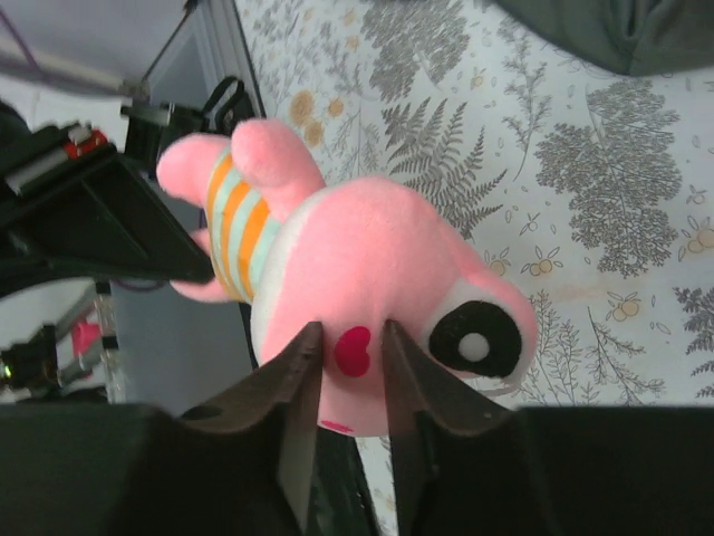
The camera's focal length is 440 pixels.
Operator: How far back from pixel (240, 283) is pixel (667, 250) along the optical axis in cm?
Robot: approximately 6.5 cm
Operator: How far back from pixel (373, 252) is pixel (89, 209) along the optical axis in cm?
Robot: approximately 7.2 cm
Operator: How far back from pixel (25, 288) is pixel (567, 204) along the optical axis in cm?
Robot: approximately 8.1 cm
Operator: Checking: how far is pixel (393, 190) from my camera right now in cm?
Robot: approximately 15.8 cm
